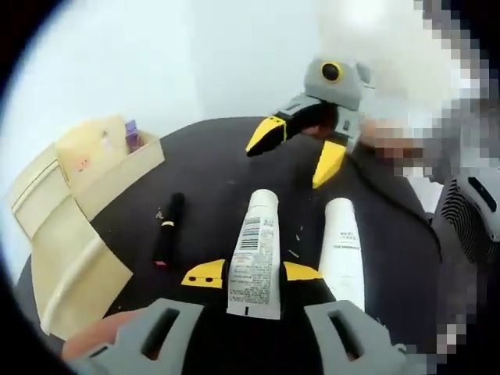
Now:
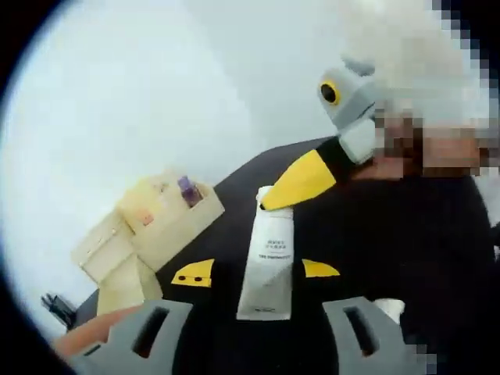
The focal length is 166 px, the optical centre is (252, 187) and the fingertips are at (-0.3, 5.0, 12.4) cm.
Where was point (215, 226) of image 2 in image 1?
[155, 174]
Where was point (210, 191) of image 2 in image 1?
[152, 140]
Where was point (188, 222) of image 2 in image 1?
[130, 165]
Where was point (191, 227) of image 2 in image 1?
[131, 172]
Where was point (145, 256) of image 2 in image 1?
[82, 200]
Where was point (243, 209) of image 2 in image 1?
[186, 160]
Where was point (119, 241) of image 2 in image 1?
[57, 179]
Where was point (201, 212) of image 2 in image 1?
[142, 157]
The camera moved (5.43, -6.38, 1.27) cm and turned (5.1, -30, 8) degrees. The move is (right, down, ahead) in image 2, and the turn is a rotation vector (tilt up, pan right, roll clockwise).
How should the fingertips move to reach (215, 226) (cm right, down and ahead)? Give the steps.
In image 1: (155, 174)
Lens distortion: too large to triangulate
Depth by eye ≈ 32.8 cm
Right of the camera ≈ -7.7 cm
Down from the camera ≈ 8.1 cm
From the fingertips = (right, down, depth) − fingertips = (-7.7, 8.1, 32.8) − (-0.3, 5.0, 12.4) = (-7.4, 3.1, 20.4) cm
Between the fingers? no
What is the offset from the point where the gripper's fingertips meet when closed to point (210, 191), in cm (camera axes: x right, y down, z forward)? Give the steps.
In image 1: (152, 140)
Lens distortion: too large to triangulate
Depth by eye ≈ 35.3 cm
Right of the camera ≈ -9.2 cm
Down from the camera ≈ 0.9 cm
From the fingertips = (right, down, depth) − fingertips = (-9.2, 0.9, 35.3) − (-0.3, 5.0, 12.4) = (-8.9, -4.1, 22.9) cm
Between the fingers? no
